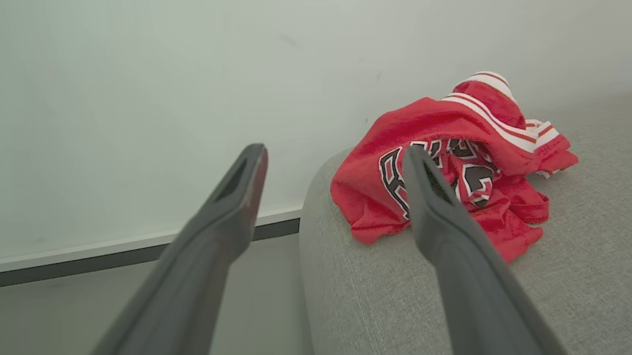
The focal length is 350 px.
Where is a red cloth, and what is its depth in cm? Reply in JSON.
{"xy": [487, 146], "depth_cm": 25.2}
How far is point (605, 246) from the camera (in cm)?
24.7
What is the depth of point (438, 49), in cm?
67.7
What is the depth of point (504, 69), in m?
0.722
